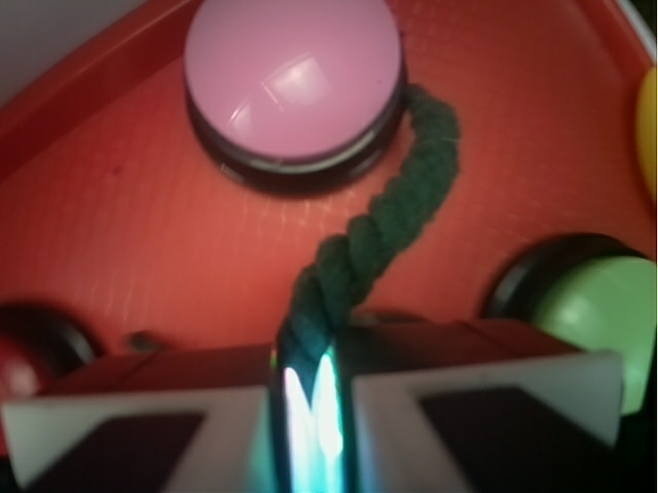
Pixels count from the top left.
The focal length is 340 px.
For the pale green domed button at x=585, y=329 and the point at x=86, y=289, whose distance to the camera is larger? The point at x=86, y=289.
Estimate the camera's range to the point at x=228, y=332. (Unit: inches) 5.5 in.
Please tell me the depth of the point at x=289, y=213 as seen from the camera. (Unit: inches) 5.5 in.
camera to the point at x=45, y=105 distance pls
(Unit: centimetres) 12.6 cm.
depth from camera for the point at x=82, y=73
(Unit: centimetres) 12.5 cm.
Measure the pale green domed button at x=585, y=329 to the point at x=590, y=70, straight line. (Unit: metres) 0.119 m.
